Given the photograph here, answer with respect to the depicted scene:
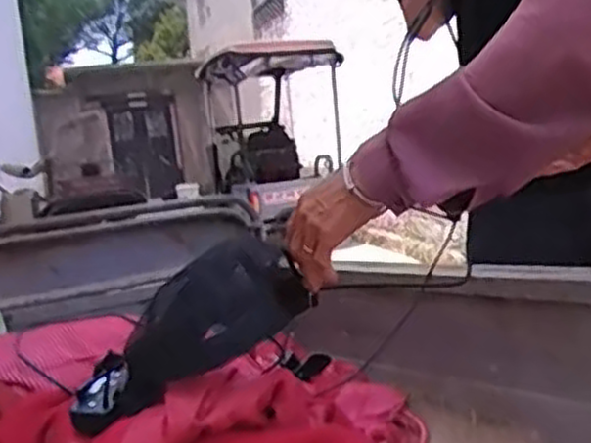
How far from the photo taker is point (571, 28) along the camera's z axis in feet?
1.926

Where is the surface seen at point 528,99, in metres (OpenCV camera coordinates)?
(0.185, -0.096, 0.616)

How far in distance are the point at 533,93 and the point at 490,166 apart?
0.236 ft

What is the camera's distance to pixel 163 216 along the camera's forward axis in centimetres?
151.4

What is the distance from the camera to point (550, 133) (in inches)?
24.55

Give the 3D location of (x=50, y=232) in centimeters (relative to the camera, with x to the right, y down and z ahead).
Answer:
(-42.3, 2.0, 136.7)

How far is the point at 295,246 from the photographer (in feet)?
2.599

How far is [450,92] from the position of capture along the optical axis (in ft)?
2.131

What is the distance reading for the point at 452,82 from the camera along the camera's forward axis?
2.121 feet

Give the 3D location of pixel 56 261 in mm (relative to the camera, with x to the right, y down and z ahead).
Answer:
(-417, 72, 1379)

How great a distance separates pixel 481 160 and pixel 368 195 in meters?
0.123

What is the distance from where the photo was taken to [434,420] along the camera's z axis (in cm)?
105.8

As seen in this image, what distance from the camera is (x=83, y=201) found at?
1.434 meters

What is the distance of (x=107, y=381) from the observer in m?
0.861
